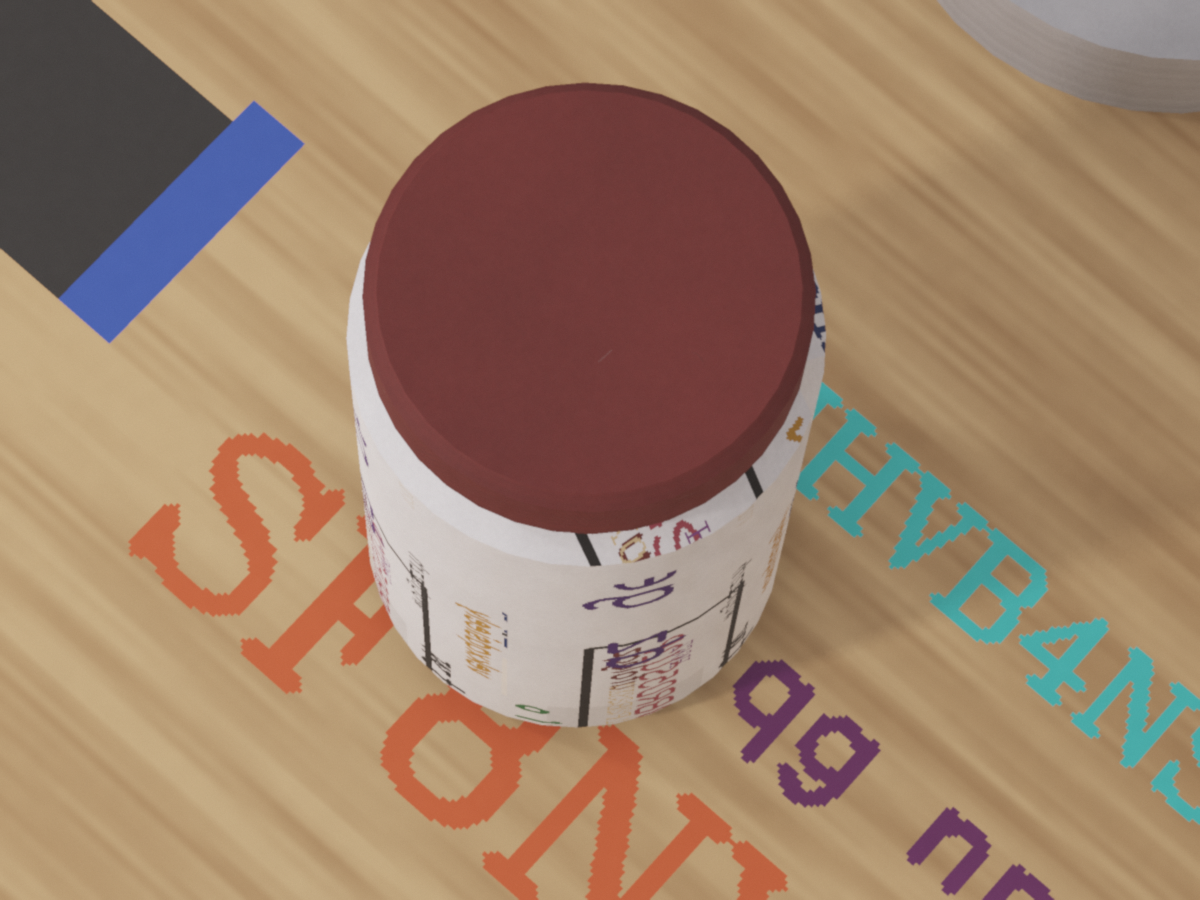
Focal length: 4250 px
Query: Check the photo: how much farther is the surface at (x=400, y=622) than the jar at (x=582, y=399)? No need to be exact. Write numbers in words.
Result: ten centimetres
Query: Tell me how far into the scene the surface at (x=261, y=162) sits, measured from the camera. No need to be exact. Write numbers in words.
Result: seventy-two centimetres
Query: Does the gap between the lens and the surface at (x=365, y=325) exceed 80 centimetres?
Result: no
